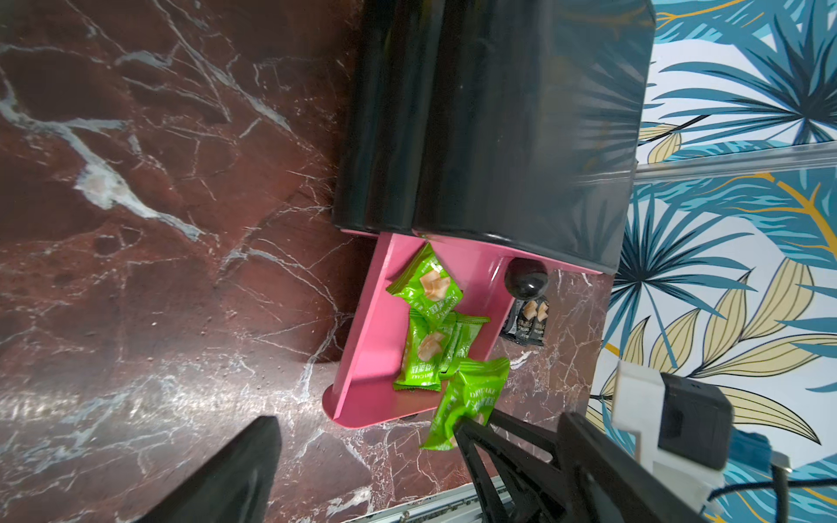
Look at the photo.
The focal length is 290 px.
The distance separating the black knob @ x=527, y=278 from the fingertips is 0.139 m.
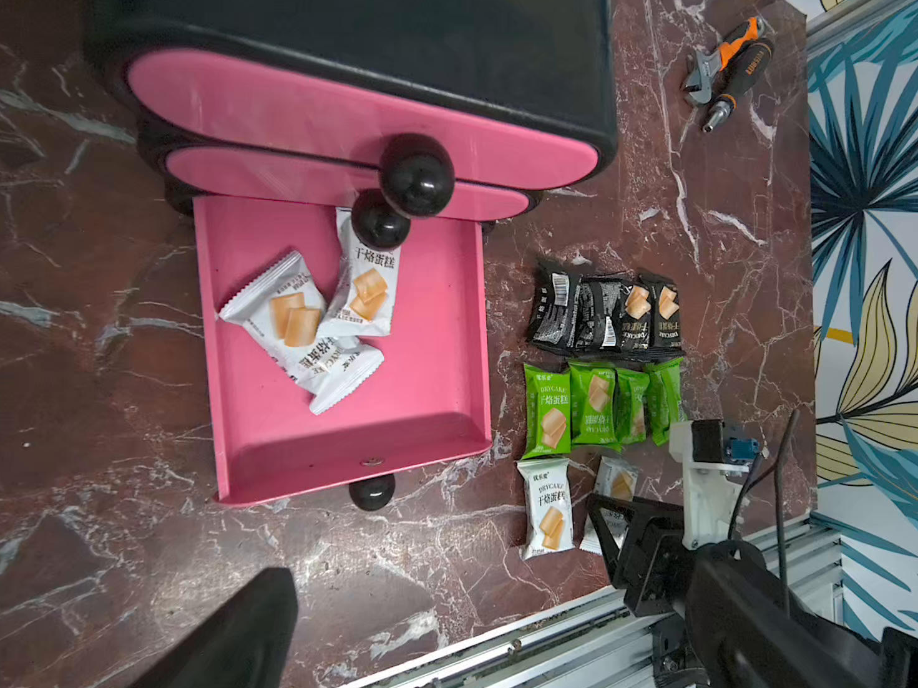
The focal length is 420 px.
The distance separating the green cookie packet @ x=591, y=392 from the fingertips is 0.309 m.
